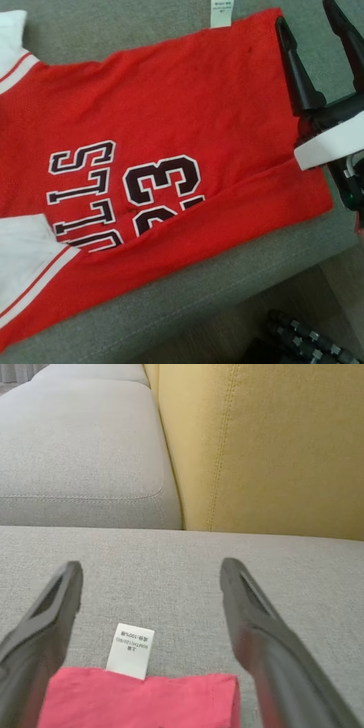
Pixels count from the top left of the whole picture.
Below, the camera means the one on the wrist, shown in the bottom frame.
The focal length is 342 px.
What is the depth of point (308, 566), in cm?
35.4
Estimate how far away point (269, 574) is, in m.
0.335
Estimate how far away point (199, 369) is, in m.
0.518
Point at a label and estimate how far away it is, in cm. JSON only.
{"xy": [130, 650], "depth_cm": 23.2}
